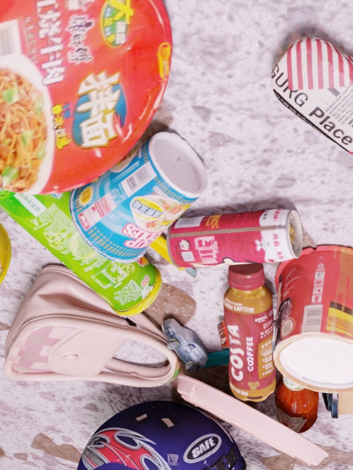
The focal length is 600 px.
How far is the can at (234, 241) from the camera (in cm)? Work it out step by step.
Opposite edges: (166, 241), (302, 234)
Real size ≈ 14.0 cm
Size in pixels = √((302 − 166)² + (241 − 234)²) = 136 px
Distance from the camera = focal length × real size / size in pixels = 600 × 14.0 / 136 = 61.8 cm
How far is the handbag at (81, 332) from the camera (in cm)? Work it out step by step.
Opposite edges: (4, 363), (180, 362)
Real size ≈ 24.1 cm
Size in pixels = √((180 − 4)² + (363 − 362)²) = 176 px
Distance from the camera = focal length × real size / size in pixels = 600 × 24.1 / 176 = 82.2 cm
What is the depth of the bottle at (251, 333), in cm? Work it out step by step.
Opposite edges: (246, 263), (250, 401)
Real size ≈ 16.1 cm
Size in pixels = √((250 − 246)² + (401 − 263)²) = 138 px
Distance from the camera = focal length × real size / size in pixels = 600 × 16.1 / 138 = 70.0 cm
